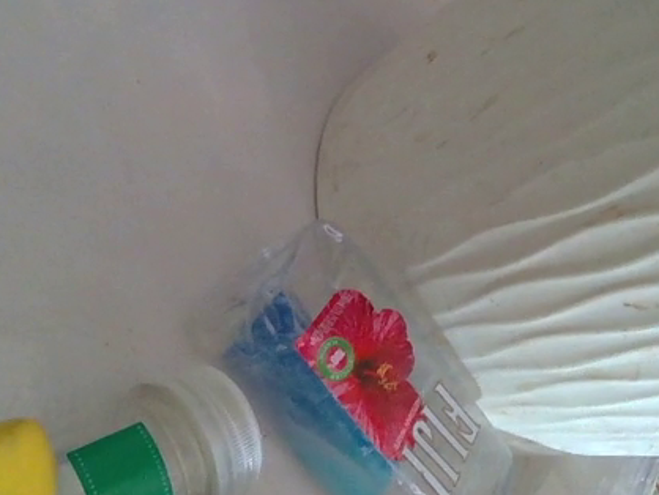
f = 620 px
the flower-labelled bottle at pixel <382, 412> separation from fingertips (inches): 4
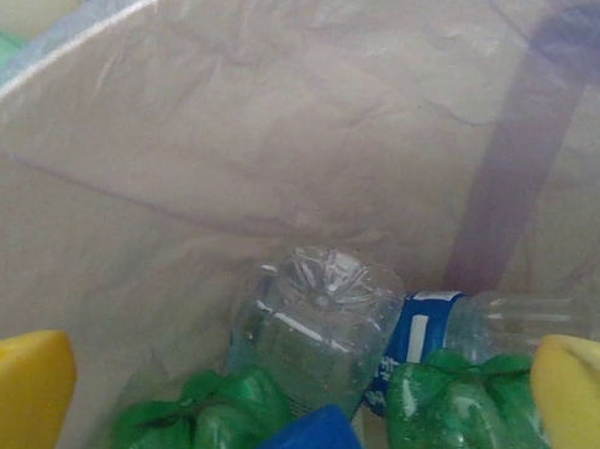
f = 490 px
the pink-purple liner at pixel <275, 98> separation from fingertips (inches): 3
